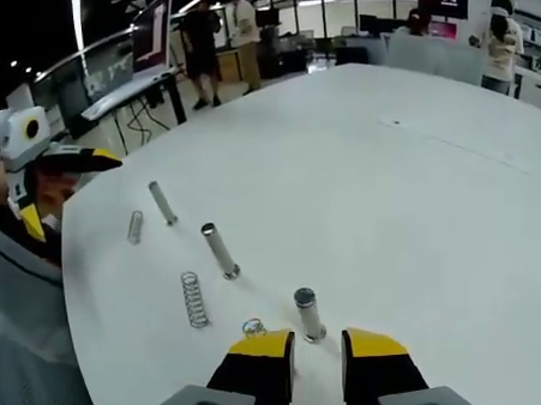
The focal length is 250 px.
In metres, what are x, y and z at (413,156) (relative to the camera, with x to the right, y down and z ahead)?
(0.200, -0.070, 0.318)

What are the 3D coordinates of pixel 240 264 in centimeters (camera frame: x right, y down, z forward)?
(-2.9, 5.7, 23.1)

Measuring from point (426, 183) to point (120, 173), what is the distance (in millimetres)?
581

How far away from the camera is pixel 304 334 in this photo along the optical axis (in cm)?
16.3

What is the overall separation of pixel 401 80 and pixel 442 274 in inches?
29.61

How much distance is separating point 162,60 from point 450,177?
28.34 inches

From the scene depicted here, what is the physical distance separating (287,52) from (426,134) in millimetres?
4669

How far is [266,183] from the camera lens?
32.9cm

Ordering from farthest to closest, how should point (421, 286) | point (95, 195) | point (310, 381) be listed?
point (95, 195) > point (421, 286) > point (310, 381)

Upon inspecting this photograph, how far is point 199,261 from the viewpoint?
24.4 cm

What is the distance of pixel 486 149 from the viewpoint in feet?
1.00

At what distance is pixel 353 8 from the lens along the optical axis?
3.75 m

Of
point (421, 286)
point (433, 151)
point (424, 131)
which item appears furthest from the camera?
point (424, 131)

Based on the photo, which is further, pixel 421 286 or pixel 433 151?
pixel 433 151

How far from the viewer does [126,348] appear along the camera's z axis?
178mm

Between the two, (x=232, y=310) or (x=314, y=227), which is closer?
(x=232, y=310)

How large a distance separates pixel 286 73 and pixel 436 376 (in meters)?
4.91

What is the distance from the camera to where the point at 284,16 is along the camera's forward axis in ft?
14.89

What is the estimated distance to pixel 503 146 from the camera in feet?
1.00

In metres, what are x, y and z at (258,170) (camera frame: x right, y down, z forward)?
(-0.017, -0.045, 0.359)

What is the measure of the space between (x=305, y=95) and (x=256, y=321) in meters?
0.61

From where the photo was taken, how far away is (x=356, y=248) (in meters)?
0.21
